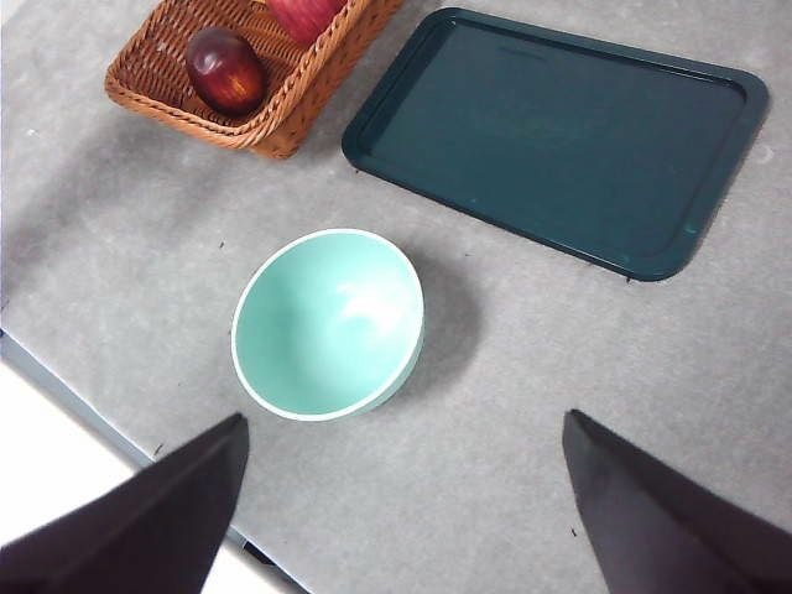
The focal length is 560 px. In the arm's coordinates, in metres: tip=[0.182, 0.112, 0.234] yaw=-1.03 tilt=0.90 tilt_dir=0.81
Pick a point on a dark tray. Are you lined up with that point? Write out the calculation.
Dark tray: pixel (557, 130)
Spot straight below the gripper: (527, 526)
Gap right in the picture ≈ 0.047 m
Gap up in the picture ≈ 0.257 m
Picture right, in the arm's axes = (cos(yaw), sin(yaw)) = (cos(-1.03), sin(-1.03)) = (0.515, -0.857)
Picture up, in the arm's axes = (-sin(yaw), cos(yaw)) = (0.857, 0.515)
Move = gap right · picture right + gap up · picture up = 0.047 · (0.515, -0.857) + 0.257 · (0.857, 0.515) = (0.244, 0.092) m
Goal = tip + move = (0.182, 0.112) + (0.244, 0.092) = (0.426, 0.204) m
Length of the move = √(0.244² + 0.092²) = 0.261 m
Lined up (within 0.02 m)? 0.261 ≥ 0.02, so no
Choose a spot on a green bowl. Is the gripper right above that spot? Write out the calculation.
Green bowl: pixel (328, 324)
Spot straight below the gripper: (527, 526)
Gap right in the picture ≈ -0.120 m
Gap up in the picture ≈ 0.128 m
Picture right, in the arm's axes = (cos(yaw), sin(yaw)) = (cos(-1.03), sin(-1.03)) = (0.515, -0.857)
Picture up, in the arm's axes = (-sin(yaw), cos(yaw)) = (0.857, 0.515)
Move = gap right · picture right + gap up · picture up = -0.120 · (0.515, -0.857) + 0.128 · (0.857, 0.515) = (0.048, 0.169) m
Goal = tip + move = (0.182, 0.112) + (0.048, 0.169) = (0.230, 0.281) m
Length of the move = √(0.048² + 0.169²) = 0.176 m
Lined up (within 0.02 m)? 0.176 ≥ 0.02, so no
